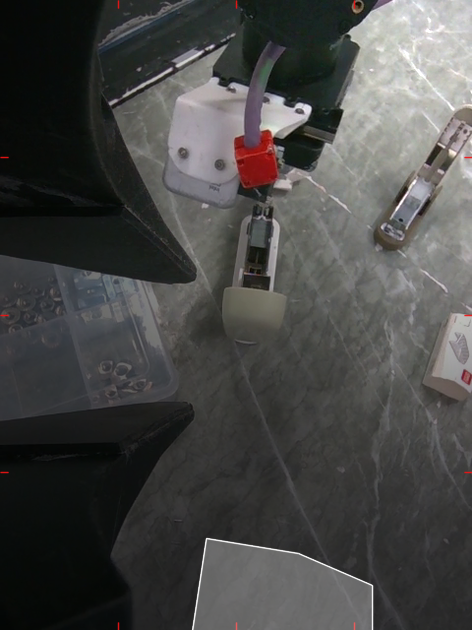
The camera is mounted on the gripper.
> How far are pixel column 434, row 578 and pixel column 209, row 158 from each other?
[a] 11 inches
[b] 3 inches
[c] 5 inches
[a]
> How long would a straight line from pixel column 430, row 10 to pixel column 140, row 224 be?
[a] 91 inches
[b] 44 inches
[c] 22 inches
[c]
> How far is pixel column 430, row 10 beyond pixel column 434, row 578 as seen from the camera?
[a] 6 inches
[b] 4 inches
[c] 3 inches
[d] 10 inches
[d]
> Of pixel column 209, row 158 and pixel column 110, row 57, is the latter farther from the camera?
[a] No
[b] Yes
[b]
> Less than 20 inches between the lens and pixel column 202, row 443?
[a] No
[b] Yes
[b]
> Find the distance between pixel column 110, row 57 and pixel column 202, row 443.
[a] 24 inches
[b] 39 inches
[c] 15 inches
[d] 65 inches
[c]
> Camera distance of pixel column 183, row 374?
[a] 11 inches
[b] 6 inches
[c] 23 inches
[a]
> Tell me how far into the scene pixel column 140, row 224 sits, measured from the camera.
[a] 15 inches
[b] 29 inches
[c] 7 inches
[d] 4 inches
[d]
